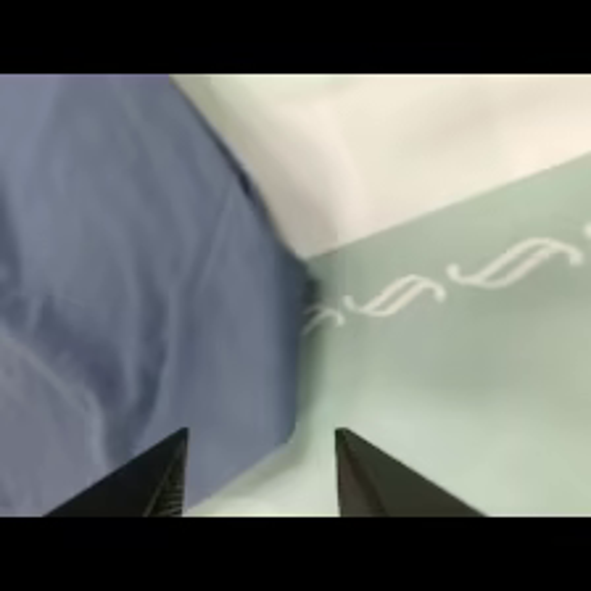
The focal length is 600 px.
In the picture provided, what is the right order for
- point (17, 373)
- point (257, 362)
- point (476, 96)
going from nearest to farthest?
point (476, 96)
point (257, 362)
point (17, 373)

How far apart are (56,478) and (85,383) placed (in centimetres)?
9.2

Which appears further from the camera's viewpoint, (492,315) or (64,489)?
(64,489)

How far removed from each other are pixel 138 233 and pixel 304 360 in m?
0.087

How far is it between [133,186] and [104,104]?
0.032 m

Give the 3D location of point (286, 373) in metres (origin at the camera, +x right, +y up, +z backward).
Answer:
(0.011, -0.016, -0.214)

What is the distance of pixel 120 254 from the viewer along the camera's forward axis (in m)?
0.255

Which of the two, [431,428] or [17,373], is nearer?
[431,428]

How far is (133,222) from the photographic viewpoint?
0.242 metres

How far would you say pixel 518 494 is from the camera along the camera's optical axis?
0.567 ft

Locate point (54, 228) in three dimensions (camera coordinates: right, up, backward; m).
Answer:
(-0.094, 0.046, -0.280)

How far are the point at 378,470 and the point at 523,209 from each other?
75 millimetres

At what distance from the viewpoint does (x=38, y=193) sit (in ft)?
0.916

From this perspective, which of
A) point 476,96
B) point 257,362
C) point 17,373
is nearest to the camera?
point 476,96

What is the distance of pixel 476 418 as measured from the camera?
17.3cm

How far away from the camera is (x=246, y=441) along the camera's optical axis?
241 mm

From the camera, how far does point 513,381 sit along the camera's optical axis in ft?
0.532

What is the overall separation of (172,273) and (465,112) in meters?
0.125

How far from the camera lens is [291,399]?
0.217 m

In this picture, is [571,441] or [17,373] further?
[17,373]

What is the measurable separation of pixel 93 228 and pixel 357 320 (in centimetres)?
13.1

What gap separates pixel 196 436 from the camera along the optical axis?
0.262m

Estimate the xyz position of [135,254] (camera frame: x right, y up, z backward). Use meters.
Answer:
(-0.049, 0.030, -0.248)
